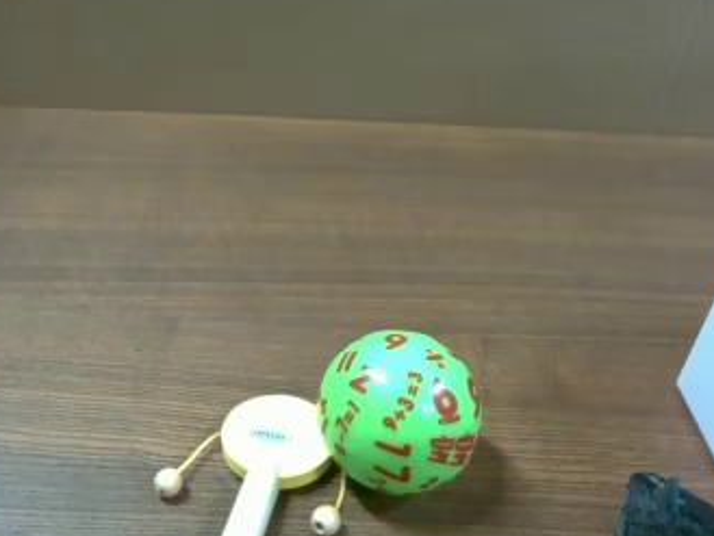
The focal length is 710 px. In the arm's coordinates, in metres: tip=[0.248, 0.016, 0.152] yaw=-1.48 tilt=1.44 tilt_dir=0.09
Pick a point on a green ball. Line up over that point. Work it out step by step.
Green ball: pixel (400, 398)
Going straight down, the gripper lands: below the image
Gap right in the image ≈ 0.047 m
Gap up in the image ≈ 0.127 m
Image right, in the arm's axes = (cos(yaw), sin(yaw)) = (cos(-1.48), sin(-1.48)) = (0.091, -0.996)
Image up, in the arm's axes = (-sin(yaw), cos(yaw)) = (0.996, 0.091)
Move = gap right × image right + gap up × image up = 0.047 × (0.091, -0.996) + 0.127 × (0.996, 0.091) = (0.131, -0.035) m
Goal = tip + move = (0.248, 0.016) + (0.131, -0.035) = (0.379, -0.019) m
Length of the move = √(0.131² + (-0.035)²) = 0.136 m
Lined up before moving (within 0.02 m)? 0.136 ≥ 0.02, so no
